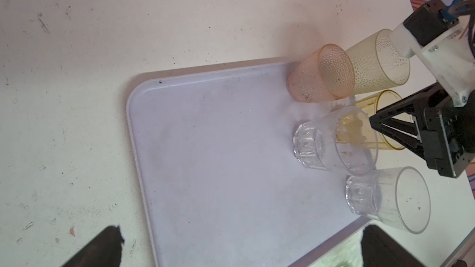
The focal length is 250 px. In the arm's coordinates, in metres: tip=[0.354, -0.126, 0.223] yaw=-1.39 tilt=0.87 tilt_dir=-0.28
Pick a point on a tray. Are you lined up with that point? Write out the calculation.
Tray: at (245, 214)
Where the gripper would land if lowered vertically: (148, 202)
Offset right in the image ≈ 0.121 m
Offset up in the image ≈ -0.019 m
Image right, in the arm's axes = (cos(yaw), sin(yaw)) = (cos(-1.39), sin(-1.39)) = (0.180, -0.984)
Image up, in the arm's axes = (-sin(yaw), cos(yaw)) = (0.984, 0.180)
Move = offset right × image right + offset up × image up = 0.121 × (0.180, -0.984) + (-0.019) × (0.984, 0.180) = (0.003, -0.122) m
Target = tip + move = (0.354, -0.126) + (0.003, -0.122) = (0.357, -0.248) m
Distance to move = √(0.003² + (-0.122)²) = 0.122 m
Lined up (within 0.02 m)? 0.122 ≥ 0.02, so no
